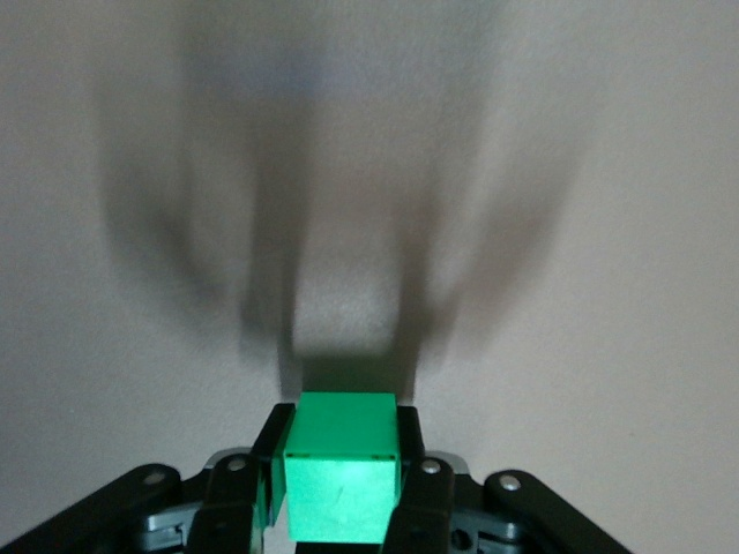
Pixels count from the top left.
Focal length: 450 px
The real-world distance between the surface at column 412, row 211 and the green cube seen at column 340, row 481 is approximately 3.2 inches.
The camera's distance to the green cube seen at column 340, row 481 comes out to 4.8 inches.
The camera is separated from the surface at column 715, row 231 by 5.5 inches.
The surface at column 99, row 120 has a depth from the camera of 5.1 inches.
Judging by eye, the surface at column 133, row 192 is 5.5 inches from the camera.
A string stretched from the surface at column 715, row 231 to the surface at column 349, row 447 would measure 5.2 inches.
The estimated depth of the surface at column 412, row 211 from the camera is 5.6 inches.
